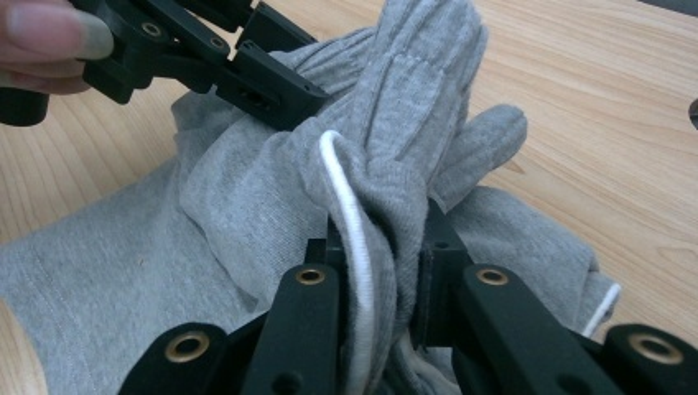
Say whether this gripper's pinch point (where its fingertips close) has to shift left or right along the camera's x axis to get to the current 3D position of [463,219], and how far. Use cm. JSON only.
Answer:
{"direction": "right", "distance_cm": 3.6}

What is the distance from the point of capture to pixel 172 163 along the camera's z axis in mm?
208

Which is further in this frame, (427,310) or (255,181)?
(255,181)

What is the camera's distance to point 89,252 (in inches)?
7.07

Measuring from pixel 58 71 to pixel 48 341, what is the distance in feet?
0.372

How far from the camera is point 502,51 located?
240 mm

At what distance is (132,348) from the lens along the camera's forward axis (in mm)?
143

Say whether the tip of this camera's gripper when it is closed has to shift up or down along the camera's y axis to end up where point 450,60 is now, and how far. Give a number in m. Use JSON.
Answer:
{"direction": "up", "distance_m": 0.042}

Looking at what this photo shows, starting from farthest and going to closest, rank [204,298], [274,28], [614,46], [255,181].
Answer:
[614,46], [274,28], [204,298], [255,181]

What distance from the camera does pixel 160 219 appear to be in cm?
18.1

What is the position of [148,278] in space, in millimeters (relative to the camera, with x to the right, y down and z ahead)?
(-92, 38, 165)

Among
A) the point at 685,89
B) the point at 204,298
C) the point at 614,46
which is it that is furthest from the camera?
the point at 614,46

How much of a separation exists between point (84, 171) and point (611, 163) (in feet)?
0.984

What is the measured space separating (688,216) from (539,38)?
147mm

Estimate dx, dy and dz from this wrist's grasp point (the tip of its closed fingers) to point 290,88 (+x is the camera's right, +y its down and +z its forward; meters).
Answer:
(-0.029, -0.045, 0.015)

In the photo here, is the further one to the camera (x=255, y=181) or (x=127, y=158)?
(x=127, y=158)

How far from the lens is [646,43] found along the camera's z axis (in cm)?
22.9

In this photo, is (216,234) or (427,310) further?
(216,234)

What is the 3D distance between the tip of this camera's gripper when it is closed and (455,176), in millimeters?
29

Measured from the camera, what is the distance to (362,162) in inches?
3.47

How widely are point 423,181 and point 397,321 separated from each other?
0.034m

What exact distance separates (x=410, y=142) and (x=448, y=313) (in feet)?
0.135

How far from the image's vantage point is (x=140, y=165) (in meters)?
0.217

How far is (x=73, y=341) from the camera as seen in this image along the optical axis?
0.150 meters

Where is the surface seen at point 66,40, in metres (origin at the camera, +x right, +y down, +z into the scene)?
(-0.080, -0.044, 0.100)

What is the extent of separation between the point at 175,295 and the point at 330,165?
0.340 feet

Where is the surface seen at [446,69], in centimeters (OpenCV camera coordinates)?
(2.6, -3.3, 9.3)
